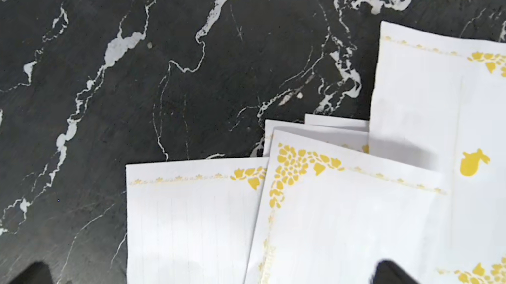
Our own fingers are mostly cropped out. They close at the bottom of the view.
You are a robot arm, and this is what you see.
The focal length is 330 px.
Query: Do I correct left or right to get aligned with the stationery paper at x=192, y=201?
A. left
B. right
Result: A. left
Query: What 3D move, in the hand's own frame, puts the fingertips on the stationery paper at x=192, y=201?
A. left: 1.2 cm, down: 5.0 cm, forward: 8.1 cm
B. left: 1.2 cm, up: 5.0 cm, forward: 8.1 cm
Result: A. left: 1.2 cm, down: 5.0 cm, forward: 8.1 cm
